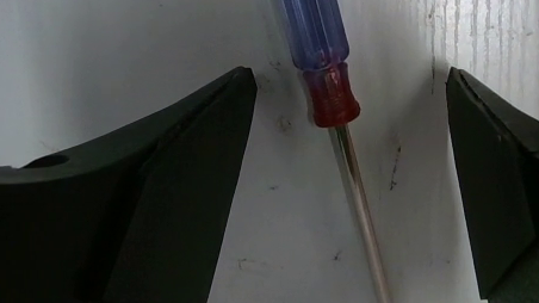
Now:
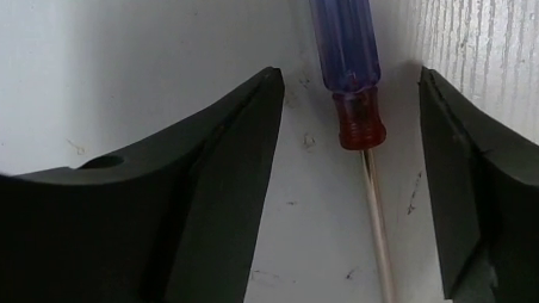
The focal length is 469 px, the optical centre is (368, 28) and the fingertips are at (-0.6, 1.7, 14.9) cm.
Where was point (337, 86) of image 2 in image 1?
[306, 64]
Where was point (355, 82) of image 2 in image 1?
[324, 59]
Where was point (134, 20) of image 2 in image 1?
[98, 16]
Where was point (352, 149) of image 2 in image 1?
[326, 126]
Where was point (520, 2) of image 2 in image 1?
out of view
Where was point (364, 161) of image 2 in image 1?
[339, 138]
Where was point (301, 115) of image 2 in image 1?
[274, 98]
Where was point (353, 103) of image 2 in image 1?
[323, 79]
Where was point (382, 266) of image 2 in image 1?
[368, 244]
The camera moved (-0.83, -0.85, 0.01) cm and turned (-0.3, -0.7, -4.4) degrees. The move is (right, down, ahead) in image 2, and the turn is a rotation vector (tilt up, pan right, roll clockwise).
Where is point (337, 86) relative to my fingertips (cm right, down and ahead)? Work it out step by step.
Match in image 1: (306, 64)
Lens distortion: small
Corrected for the turn = (306, 64) rotated by (0.3, 0.7, 4.4) degrees = (309, 57)
Disparity in y = 57 - 86 = -29 px
Pixels from centre = 57 - 28 = 29 px
Depth = (focal length · move down - pixels from centre · move ahead) / disparity = (469 · (-0.85) - 29 · 0.01) / (-29) = (-398.65 - 0.29) / (-29) = -398.94 / (-29) = 13.8 cm
Right of the camera = (x - centre x) · depth / focal length = (337 - 368) · 13.8 / 469 = -0.9 cm
Down from the camera = (y - centre y) · depth / focal length = (86 - 28) · 13.8 / 469 = 1.7 cm
Offset = (right, down, depth) - fingertips = (-0.9, 1.7, 13.8) - (-0.6, 1.7, 14.9) = (-0.3, 0.0, -1.1) cm
Between the fingers? yes
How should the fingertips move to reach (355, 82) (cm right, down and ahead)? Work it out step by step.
Match in image 1: (324, 59)
Lens distortion: small
Corrected for the turn = (324, 59) rotated by (0.3, 0.7, 4.4) degrees = (328, 53)
Disparity in y = 53 - 82 = -29 px
Pixels from centre = 53 - 28 = 25 px
Depth = (focal length · move down - pixels from centre · move ahead) / disparity = (469 · (-0.85) - 25 · 0.01) / (-29) = (-398.65 - 0.25) / (-29) = -398.9 / (-29) = 13.8 cm
Right of the camera = (x - centre x) · depth / focal length = (355 - 368) · 13.8 / 469 = -0.4 cm
Down from the camera = (y - centre y) · depth / focal length = (82 - 28) · 13.8 / 469 = 1.6 cm
Offset = (right, down, depth) - fingertips = (-0.4, 1.6, 13.8) - (-0.6, 1.7, 14.9) = (0.2, -0.1, -1.1) cm
Between the fingers? yes
